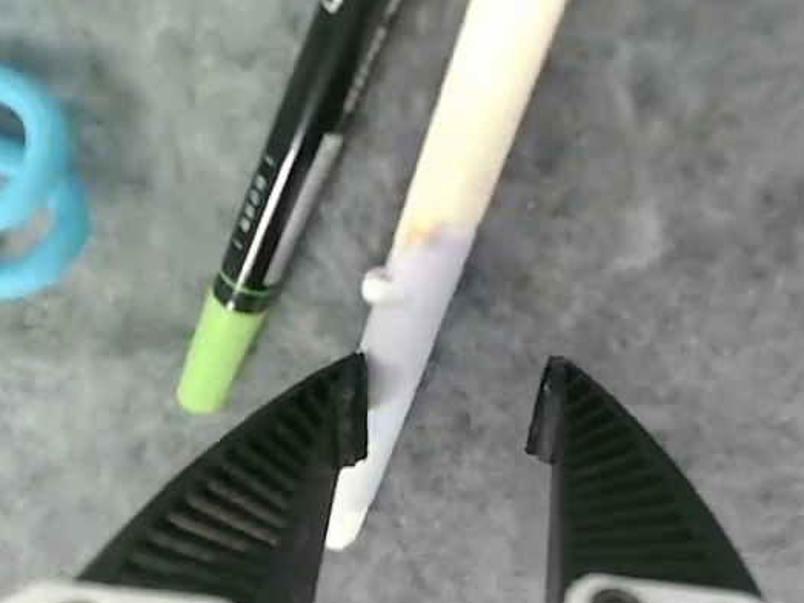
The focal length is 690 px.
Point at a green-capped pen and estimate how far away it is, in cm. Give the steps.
Location: (309, 146)
Edge pixels: (270, 134), (334, 162)
Apparent span = sqrt((334 - 270)^2 + (162 - 134)^2) = 70 px
Physical span: about 1.0 cm
Distance from the camera = focal length * physical span / apparent span = 690 * 1.0 / 70 = 9.9 cm
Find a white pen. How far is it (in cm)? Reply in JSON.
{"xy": [481, 114], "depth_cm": 9.8}
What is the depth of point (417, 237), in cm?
10.7
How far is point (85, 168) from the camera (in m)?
0.12
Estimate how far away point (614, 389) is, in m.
0.13
